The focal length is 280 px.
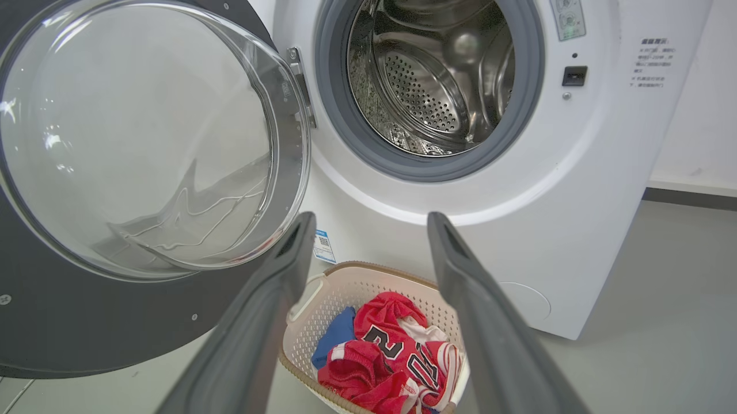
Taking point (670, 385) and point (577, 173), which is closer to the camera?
point (577, 173)

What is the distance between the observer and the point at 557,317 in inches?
19.46

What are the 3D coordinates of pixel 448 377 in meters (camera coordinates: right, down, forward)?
(0.130, 0.273, 0.436)

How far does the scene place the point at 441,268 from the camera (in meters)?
0.089

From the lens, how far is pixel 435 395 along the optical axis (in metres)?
0.431

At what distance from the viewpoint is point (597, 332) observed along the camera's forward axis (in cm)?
53.8

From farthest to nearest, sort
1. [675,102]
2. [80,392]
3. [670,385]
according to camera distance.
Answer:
[80,392], [670,385], [675,102]

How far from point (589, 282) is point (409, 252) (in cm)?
30.3

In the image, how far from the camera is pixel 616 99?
29.2 centimetres

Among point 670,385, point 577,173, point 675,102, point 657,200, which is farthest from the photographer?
point 657,200

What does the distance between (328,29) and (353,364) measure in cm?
53.2

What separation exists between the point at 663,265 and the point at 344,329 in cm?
75.5

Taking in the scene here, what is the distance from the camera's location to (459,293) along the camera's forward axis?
0.267 feet

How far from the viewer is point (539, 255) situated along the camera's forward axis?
44.3 cm

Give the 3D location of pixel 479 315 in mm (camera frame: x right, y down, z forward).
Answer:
(29, 29, 71)

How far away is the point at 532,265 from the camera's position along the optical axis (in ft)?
1.506

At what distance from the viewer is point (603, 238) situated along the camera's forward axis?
0.380 m

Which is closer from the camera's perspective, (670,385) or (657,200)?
(670,385)

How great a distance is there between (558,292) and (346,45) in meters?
0.548

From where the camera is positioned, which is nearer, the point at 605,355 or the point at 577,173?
the point at 577,173

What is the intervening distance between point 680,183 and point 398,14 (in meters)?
0.920

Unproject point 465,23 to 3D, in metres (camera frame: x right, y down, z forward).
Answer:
(0.235, -0.424, 0.654)

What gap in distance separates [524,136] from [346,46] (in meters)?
0.316
